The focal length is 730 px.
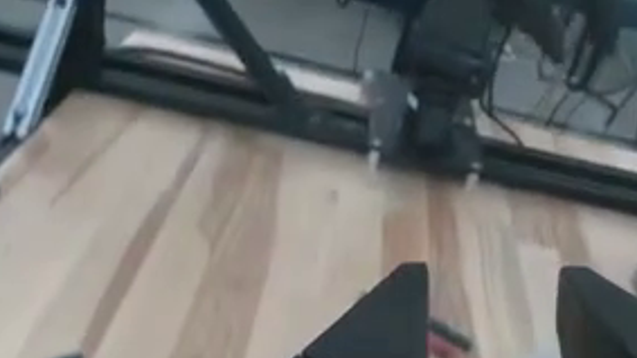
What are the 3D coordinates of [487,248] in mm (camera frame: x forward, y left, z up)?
(669, -159, -65)

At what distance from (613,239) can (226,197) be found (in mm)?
395

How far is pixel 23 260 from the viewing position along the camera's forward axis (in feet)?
1.798

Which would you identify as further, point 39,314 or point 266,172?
point 266,172

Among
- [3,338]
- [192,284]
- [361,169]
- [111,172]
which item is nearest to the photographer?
[3,338]

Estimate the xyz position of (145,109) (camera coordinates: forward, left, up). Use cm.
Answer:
(77.1, 17.1, 7.1)

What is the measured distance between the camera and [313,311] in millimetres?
553

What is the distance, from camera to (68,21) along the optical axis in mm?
720

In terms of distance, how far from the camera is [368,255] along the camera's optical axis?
62.8cm

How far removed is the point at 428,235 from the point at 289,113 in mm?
208

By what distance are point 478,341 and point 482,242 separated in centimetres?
14.2

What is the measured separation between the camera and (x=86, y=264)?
55.4 cm

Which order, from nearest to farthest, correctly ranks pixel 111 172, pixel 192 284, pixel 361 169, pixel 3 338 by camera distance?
1. pixel 3 338
2. pixel 192 284
3. pixel 111 172
4. pixel 361 169

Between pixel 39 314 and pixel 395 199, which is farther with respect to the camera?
pixel 395 199

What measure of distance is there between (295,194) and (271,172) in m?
0.042

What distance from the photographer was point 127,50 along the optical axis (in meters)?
0.841

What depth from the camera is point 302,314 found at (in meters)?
0.549

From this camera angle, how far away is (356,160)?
765 mm

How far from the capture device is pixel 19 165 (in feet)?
2.114

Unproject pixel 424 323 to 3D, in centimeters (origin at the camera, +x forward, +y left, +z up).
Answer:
(8.9, -1.3, -1.8)

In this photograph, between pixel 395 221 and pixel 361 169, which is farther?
pixel 361 169

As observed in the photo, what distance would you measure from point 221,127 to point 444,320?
32.5 cm

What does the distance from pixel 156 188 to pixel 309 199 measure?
134 millimetres
